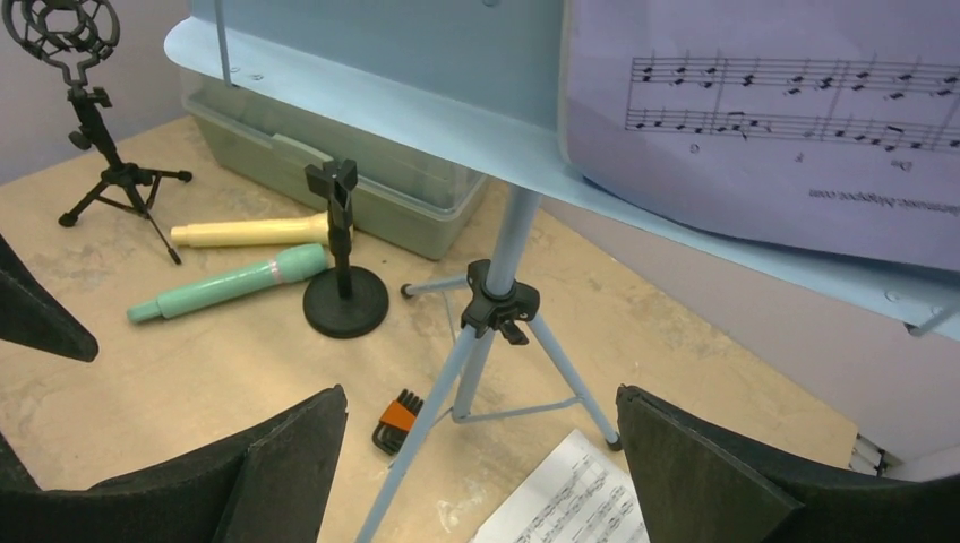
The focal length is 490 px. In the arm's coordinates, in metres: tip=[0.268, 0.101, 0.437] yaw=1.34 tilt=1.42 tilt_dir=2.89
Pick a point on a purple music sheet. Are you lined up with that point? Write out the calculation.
Purple music sheet: pixel (761, 118)
Where the gripper would land, going straight down: below the picture
Gap right in the picture ~ 0.070 m
Gap up in the picture ~ 0.059 m
Picture right, in the arm's axes = (cos(yaw), sin(yaw)) = (cos(1.34), sin(1.34)) = (0.229, 0.973)
Picture up, in the arm's axes = (-sin(yaw), cos(yaw)) = (-0.973, 0.229)
Move = gap right * picture right + gap up * picture up = 0.070 * (0.229, 0.973) + 0.059 * (-0.973, 0.229) = (-0.041, 0.082) m
Goal = tip + move = (0.268, 0.101) + (-0.041, 0.082) = (0.227, 0.183) m
Distance to move = sqrt((-0.041)**2 + 0.082**2) = 0.092 m
Lined up (within 0.02 m)? 0.092 >= 0.02, so no
